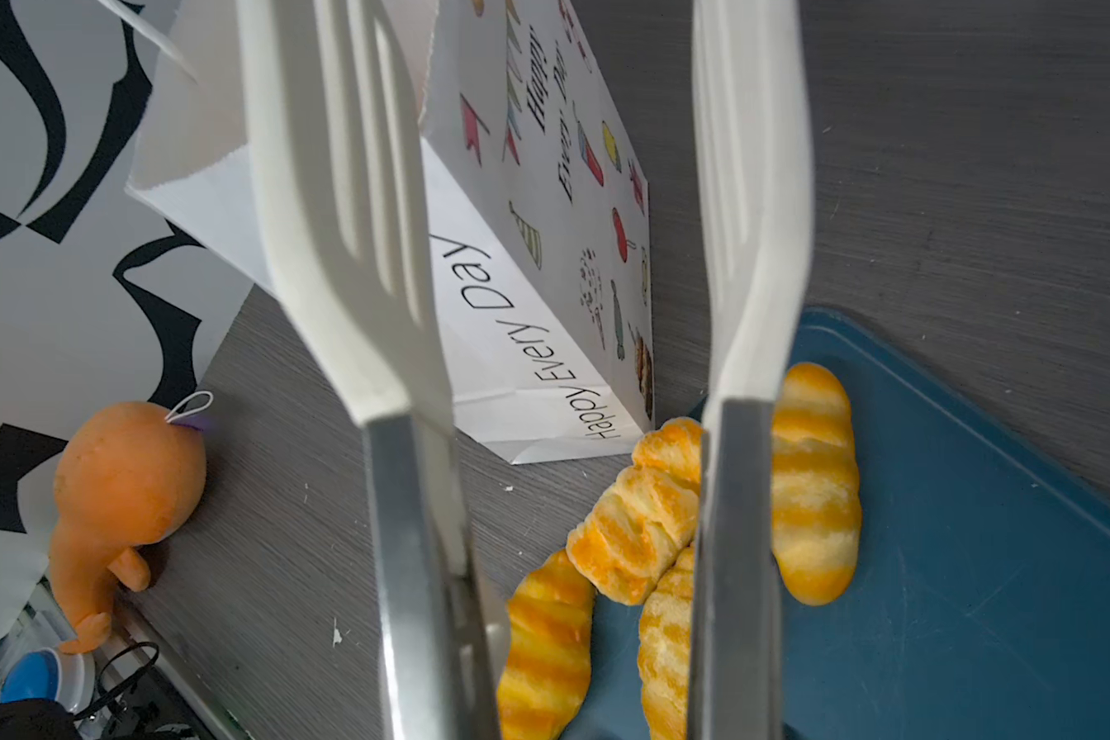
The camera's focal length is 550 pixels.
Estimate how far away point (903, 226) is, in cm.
36.1
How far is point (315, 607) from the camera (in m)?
0.452
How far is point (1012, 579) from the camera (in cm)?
28.5
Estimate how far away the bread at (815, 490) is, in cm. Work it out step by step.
True size ~ 12.8 cm
Opposite edges: (813, 364), (818, 604)
Size in pixels = sqrt((818 - 813)**2 + (604 - 364)**2) = 240 px
Depth = focal length * true size / size in pixels = 550 * 12.8 / 240 = 29.3 cm
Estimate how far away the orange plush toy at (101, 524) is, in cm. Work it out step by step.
True size ~ 19.6 cm
Opposite edges: (56, 600), (168, 413)
Size in pixels = sqrt((168 - 56)**2 + (600 - 413)**2) = 218 px
Depth = focal length * true size / size in pixels = 550 * 19.6 / 218 = 49.4 cm
